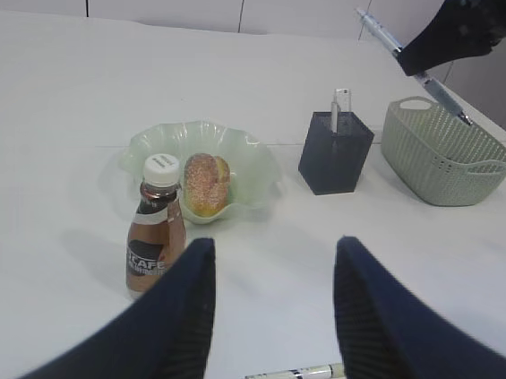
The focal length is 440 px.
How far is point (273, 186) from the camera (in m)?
0.678
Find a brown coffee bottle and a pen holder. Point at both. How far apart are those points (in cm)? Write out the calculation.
Brown coffee bottle: at (156, 236), depth ≈ 41.9 cm
Pen holder: at (333, 158), depth ≈ 64.9 cm
Offset across the image ≈ 21.5 cm
Depth offset = 64.9 − 41.9 = 23.0 cm
Total distance = √(offset across the image² + depth offset²) = √(21.5² + 23.0²) = 31.5 cm
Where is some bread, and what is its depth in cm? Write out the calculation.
Pixel: (206, 174)
Edges: (206, 154), (206, 216)
Apparent size = 216 − 154 = 62 px
Physical size ≈ 8.6 cm
Distance = focal length × physical size / apparent size = 440 × 8.6 / 62 = 61.0 cm
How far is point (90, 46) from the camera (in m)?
0.999
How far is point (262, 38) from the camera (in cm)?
126.2
